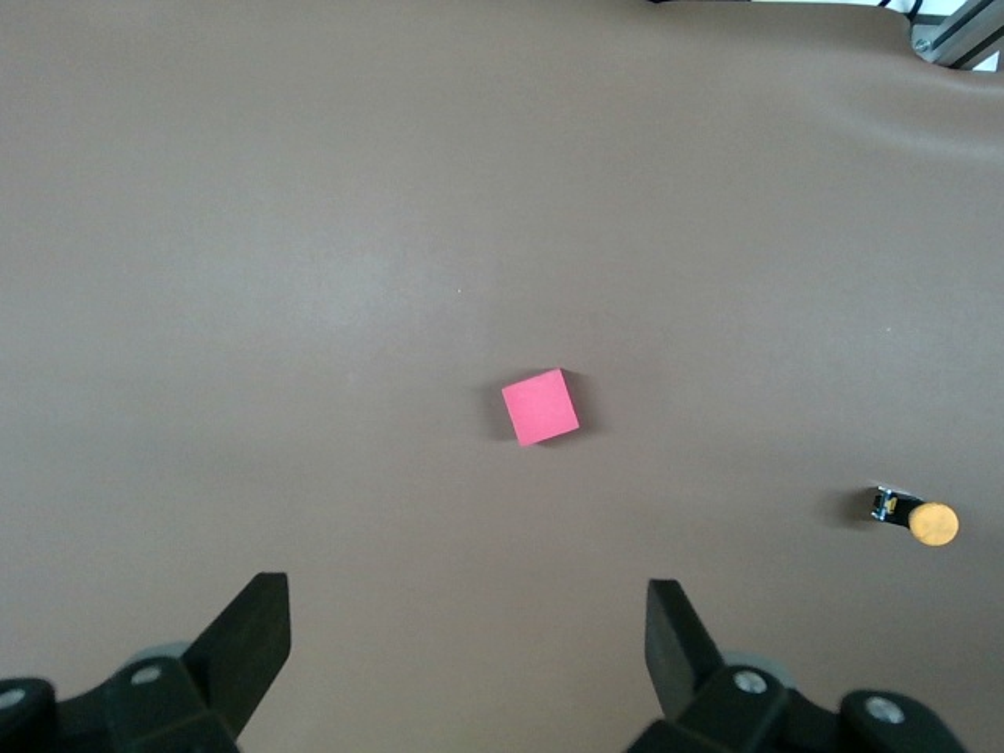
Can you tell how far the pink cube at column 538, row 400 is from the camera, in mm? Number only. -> 578
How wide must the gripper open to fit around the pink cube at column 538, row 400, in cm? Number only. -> 5.9
